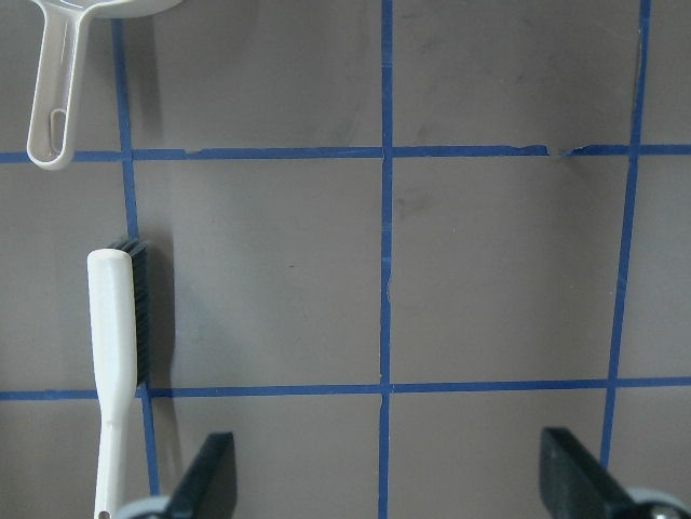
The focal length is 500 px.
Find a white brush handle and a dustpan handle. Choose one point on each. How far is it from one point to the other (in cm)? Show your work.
White brush handle: pixel (111, 291), depth ≈ 43.2 cm
Dustpan handle: pixel (66, 31), depth ≈ 39.3 cm
Offset across the image ≈ 20.9 cm
Depth offset = 43.2 - 39.3 = 3.9 cm
Distance = √(offset across the image² + depth offset²) = √(20.9² + 3.9²) = 21.3 cm
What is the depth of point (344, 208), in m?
0.478
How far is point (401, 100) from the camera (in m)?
0.460
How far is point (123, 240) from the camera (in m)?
0.478
